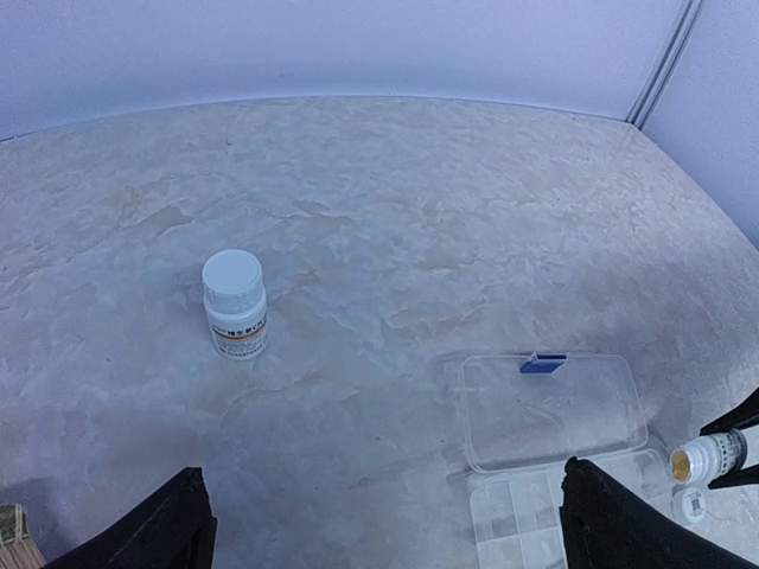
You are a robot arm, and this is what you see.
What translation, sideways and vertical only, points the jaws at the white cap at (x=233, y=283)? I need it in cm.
Left: 6.9 cm, up: 0.6 cm
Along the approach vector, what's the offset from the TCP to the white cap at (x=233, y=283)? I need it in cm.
10.6 cm
